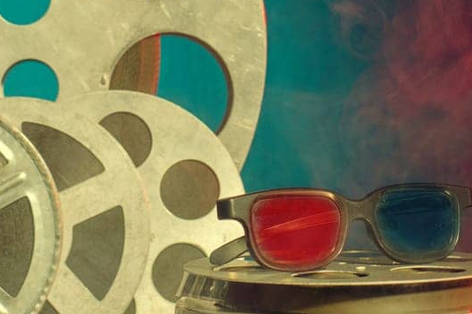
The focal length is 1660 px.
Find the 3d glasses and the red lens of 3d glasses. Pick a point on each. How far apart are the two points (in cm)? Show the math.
3d glasses: pixel (330, 219), depth ≈ 90.7 cm
Red lens of 3d glasses: pixel (295, 230), depth ≈ 90.0 cm
Offset across the image ≈ 2.0 cm
Depth offset = 90.7 - 90.0 = 0.7 cm
Straight-line distance = sqrt(offset across the image^2 + depth offset^2) = sqrt(2.0^2 + 0.7^2) = 2.1 cm
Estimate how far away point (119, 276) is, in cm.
100.0
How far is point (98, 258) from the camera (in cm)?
101.9
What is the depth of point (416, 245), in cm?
93.0
